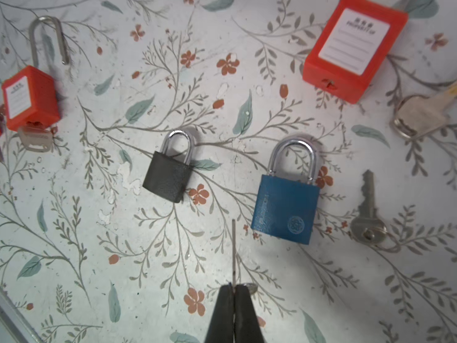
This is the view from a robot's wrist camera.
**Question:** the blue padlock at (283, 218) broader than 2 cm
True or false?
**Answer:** True.

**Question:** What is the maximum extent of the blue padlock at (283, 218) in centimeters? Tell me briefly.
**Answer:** 6.1 cm, roughly.

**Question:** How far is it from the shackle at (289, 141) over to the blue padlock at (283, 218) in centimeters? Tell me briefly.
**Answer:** 4.8 cm or so.

